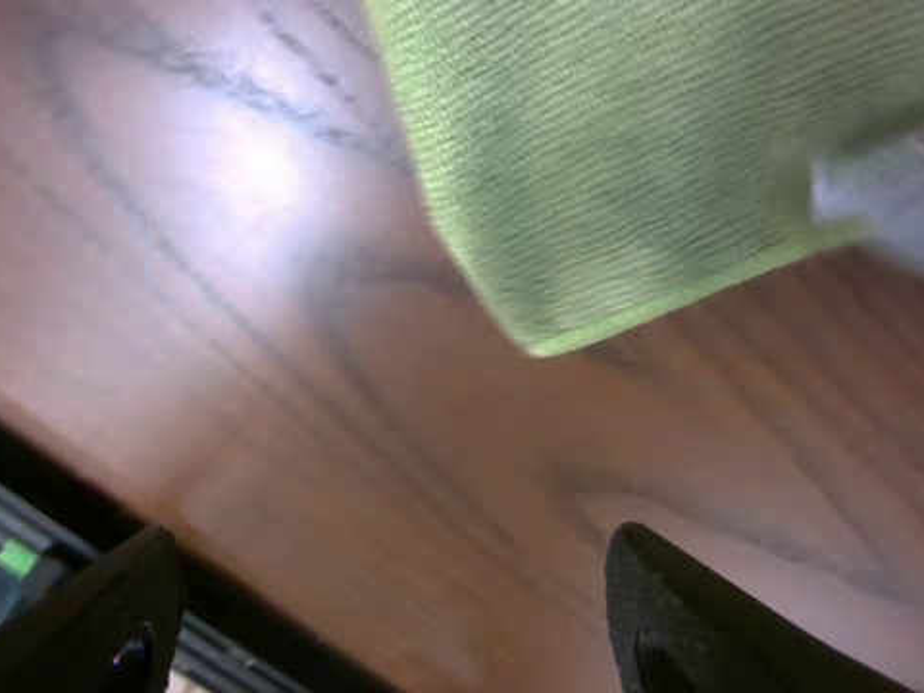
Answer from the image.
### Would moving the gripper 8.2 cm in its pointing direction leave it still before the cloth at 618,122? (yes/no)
No

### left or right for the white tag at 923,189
Right.

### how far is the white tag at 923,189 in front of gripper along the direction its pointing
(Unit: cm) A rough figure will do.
About 5 cm, forward only.

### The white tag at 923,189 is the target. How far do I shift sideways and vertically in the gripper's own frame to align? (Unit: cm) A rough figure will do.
Move 11 cm right and 5 cm up.

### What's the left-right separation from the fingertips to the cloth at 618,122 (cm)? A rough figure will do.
Roughly 5 cm right for the cloth at 618,122.

